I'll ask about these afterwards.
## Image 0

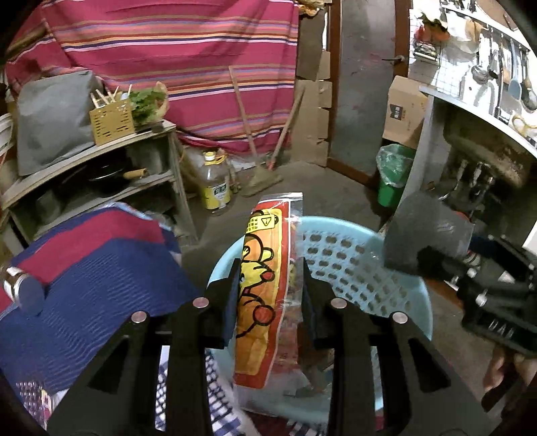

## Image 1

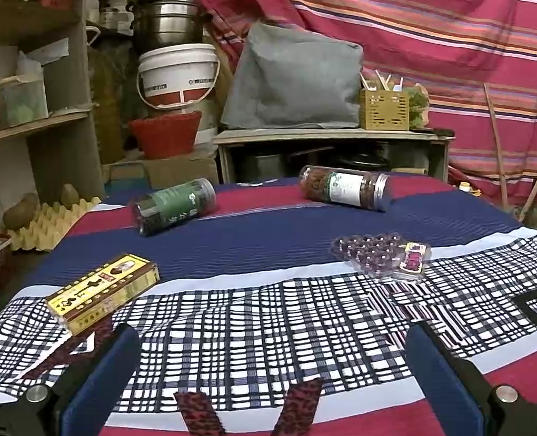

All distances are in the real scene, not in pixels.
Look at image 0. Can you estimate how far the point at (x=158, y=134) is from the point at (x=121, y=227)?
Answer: About 44.2 centimetres.
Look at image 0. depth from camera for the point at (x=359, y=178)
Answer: I'd estimate 144.4 centimetres.
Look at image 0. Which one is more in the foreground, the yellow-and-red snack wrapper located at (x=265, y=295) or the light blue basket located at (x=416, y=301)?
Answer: It looks like the yellow-and-red snack wrapper is nearer.
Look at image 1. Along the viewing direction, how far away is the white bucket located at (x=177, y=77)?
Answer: Its depth is about 102.8 centimetres.
